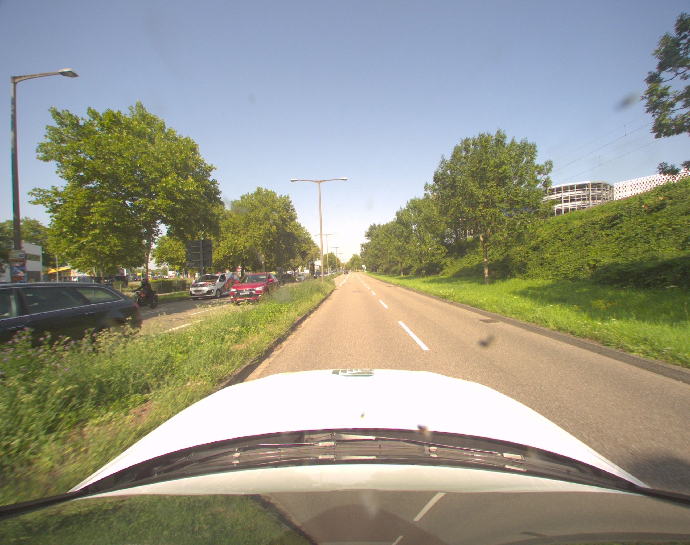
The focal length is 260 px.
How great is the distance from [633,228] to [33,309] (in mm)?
22046

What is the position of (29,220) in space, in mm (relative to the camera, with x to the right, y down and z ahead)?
(-85267, -13150, 68631)

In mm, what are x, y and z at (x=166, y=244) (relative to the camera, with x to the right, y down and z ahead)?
(-26641, -3806, 37558)

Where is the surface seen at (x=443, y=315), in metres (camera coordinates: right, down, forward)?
(3.22, 1.50, 8.91)

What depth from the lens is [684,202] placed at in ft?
41.1

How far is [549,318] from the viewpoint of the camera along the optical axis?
634 centimetres

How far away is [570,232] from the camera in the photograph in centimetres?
1903

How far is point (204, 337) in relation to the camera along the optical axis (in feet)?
14.1

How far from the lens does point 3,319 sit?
330cm

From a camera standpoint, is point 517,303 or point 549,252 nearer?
point 517,303

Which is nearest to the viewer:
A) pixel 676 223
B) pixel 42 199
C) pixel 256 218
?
pixel 676 223

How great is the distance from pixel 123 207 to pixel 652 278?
82.0 ft

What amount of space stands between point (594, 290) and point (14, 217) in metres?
23.5

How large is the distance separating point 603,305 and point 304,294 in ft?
33.4

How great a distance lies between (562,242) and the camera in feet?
62.0

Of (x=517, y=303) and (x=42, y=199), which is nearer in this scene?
(x=517, y=303)

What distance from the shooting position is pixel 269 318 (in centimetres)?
708

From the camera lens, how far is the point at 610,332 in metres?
4.81

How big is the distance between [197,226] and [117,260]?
95.1 ft

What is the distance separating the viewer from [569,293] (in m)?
9.49

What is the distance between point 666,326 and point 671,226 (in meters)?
10.8

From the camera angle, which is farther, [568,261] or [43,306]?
[568,261]

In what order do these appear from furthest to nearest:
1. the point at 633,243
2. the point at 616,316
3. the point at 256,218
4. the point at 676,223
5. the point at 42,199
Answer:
the point at 256,218, the point at 42,199, the point at 633,243, the point at 676,223, the point at 616,316
